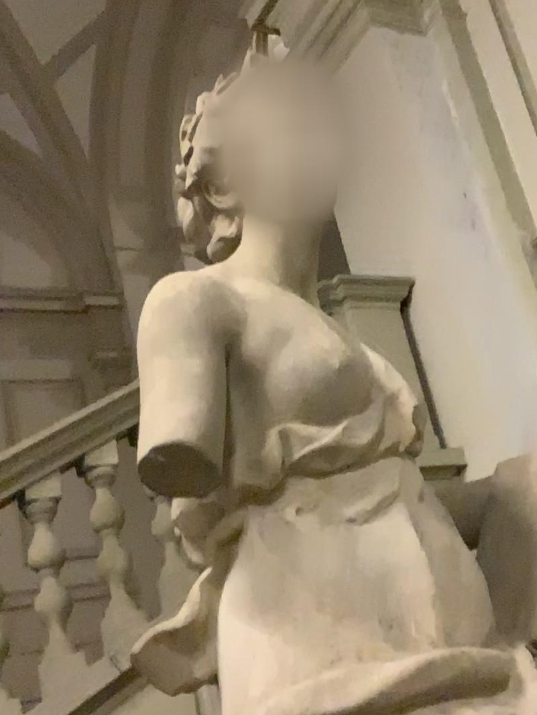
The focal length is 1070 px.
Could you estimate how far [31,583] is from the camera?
12.3 feet

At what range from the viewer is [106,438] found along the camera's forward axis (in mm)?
4190

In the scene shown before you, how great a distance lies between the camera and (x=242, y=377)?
230 cm

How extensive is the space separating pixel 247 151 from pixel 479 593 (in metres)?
1.17

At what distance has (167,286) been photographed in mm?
2357

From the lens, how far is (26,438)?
392 centimetres

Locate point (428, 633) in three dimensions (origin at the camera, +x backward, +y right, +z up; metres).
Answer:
(-2.09, 0.32, -0.55)

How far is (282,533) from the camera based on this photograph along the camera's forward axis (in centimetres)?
222

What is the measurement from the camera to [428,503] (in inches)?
92.7

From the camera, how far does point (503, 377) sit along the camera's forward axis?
15.1 feet

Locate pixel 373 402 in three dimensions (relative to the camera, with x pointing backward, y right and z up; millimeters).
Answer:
(-2302, 226, -98)

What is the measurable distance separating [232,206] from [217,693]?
1.19 m

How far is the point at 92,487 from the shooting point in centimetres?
401

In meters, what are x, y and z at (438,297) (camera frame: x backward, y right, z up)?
(-4.86, 0.77, 0.27)
